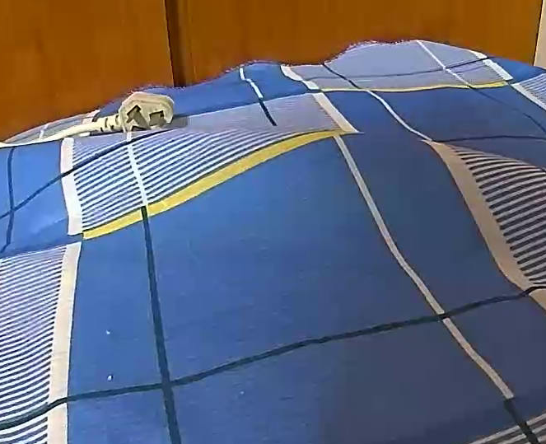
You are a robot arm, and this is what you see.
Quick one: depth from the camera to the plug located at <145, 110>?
Approximately 0.325 m

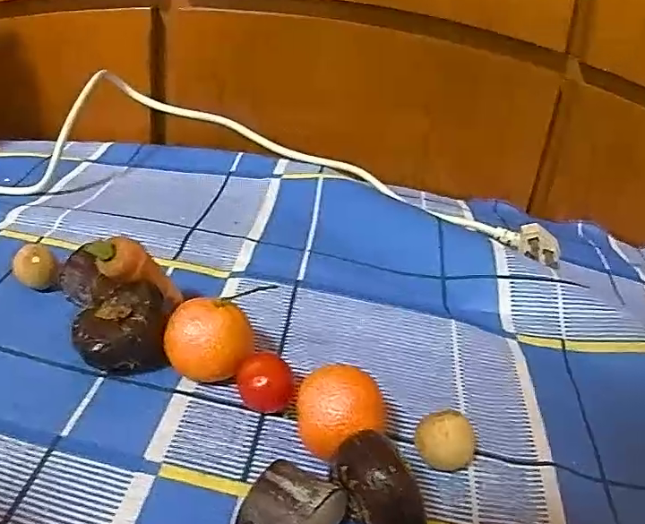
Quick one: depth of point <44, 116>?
Approximately 0.530 m

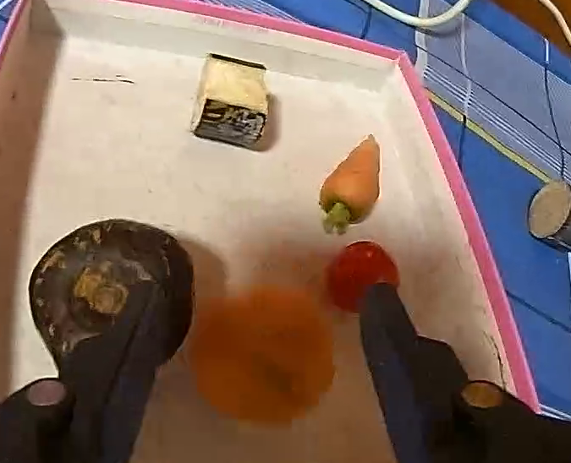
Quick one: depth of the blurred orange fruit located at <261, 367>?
Approximately 0.159 m

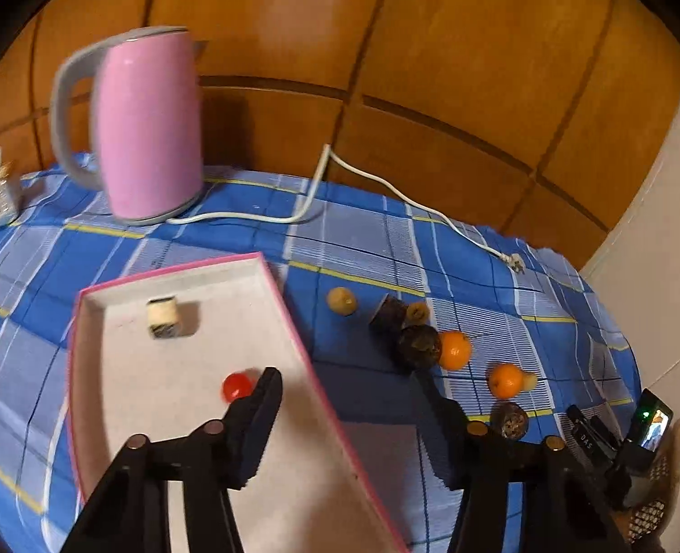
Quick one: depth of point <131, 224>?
Approximately 0.272 m

